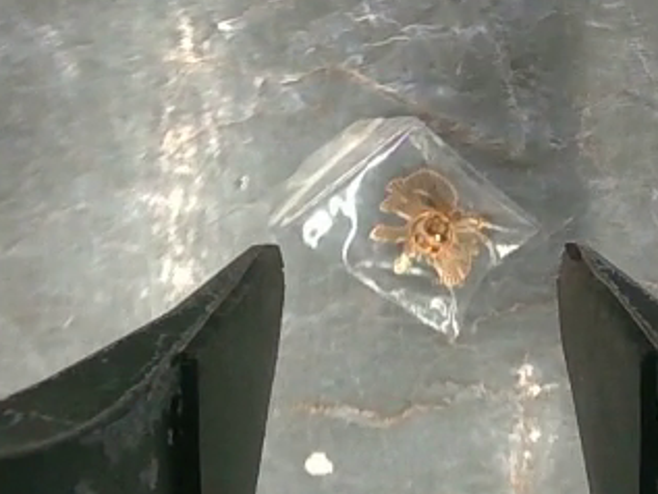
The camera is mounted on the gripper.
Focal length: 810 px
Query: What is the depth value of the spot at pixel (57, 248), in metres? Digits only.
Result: 0.215
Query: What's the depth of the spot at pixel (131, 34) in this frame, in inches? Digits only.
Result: 7.7
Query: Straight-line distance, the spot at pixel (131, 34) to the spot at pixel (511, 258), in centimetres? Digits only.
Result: 10.6
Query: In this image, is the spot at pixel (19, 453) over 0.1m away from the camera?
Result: no
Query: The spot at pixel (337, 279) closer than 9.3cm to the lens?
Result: no
